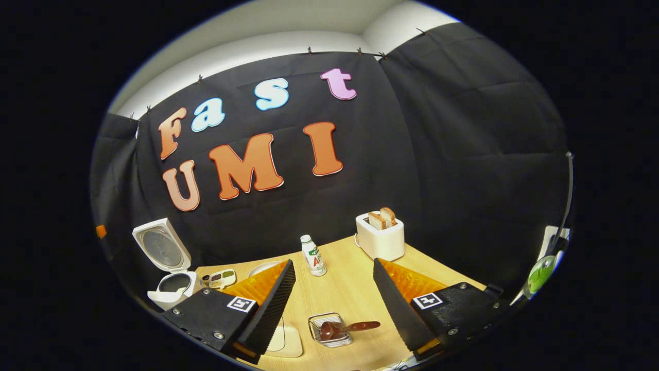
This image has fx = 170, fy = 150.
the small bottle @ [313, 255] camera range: 53cm
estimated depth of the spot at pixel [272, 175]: 82cm
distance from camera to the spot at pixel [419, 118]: 87cm
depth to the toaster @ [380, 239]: 50cm
